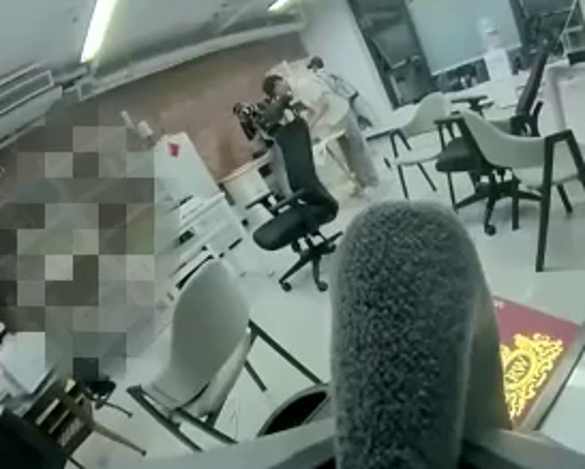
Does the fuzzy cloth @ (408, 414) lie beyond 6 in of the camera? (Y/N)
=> N.
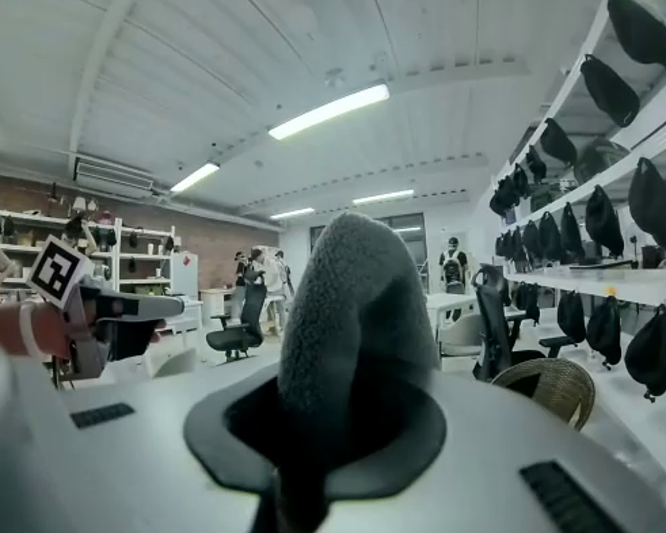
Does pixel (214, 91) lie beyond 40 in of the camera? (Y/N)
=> Y.
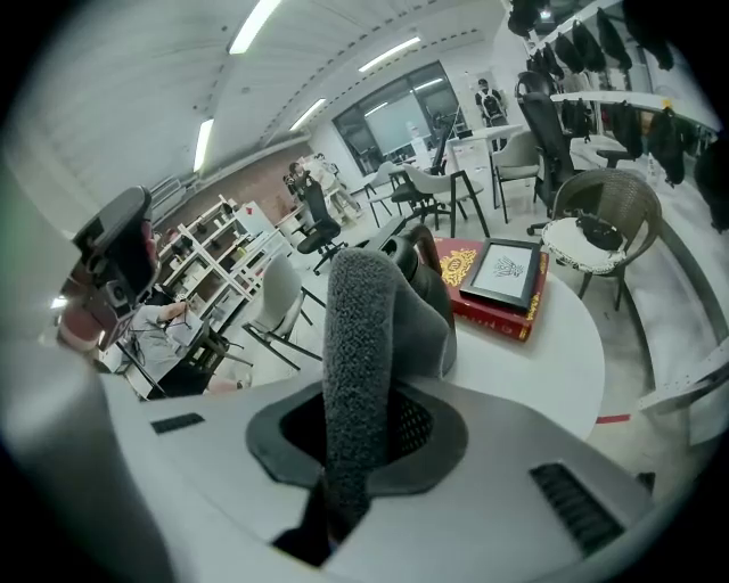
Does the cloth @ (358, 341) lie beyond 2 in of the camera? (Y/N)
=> Y.
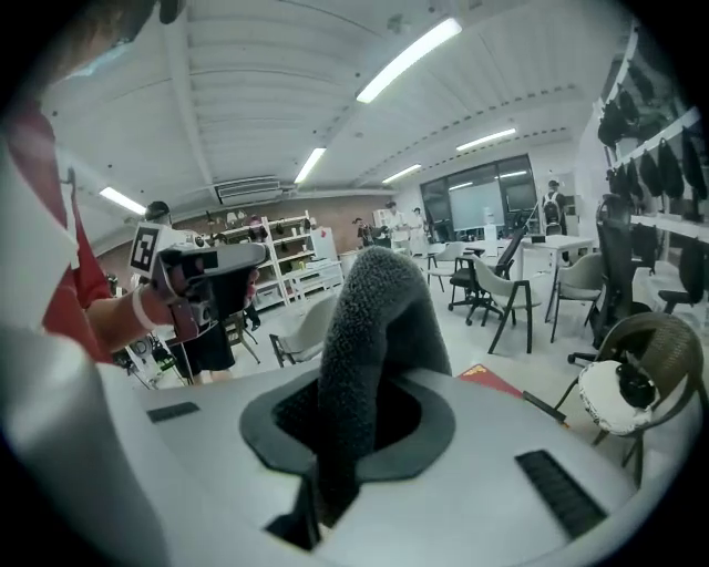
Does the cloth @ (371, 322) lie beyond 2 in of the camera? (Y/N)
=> Y.
